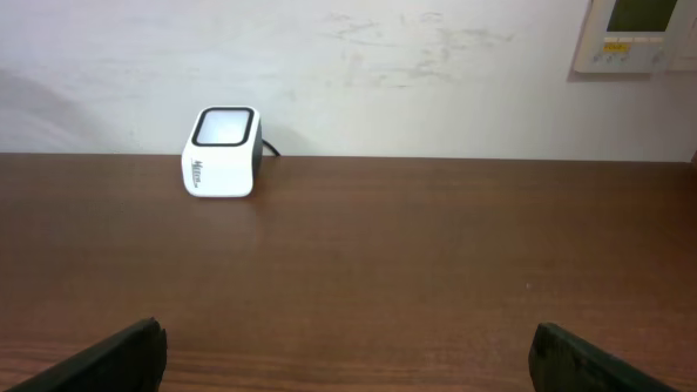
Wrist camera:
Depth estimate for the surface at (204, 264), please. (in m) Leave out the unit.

0.381

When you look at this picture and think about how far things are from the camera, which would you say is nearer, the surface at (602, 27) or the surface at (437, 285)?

surface at (437, 285)

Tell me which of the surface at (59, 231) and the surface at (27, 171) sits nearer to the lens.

surface at (59, 231)

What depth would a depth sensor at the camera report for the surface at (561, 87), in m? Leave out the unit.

0.567

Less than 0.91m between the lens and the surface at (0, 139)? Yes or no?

Yes.

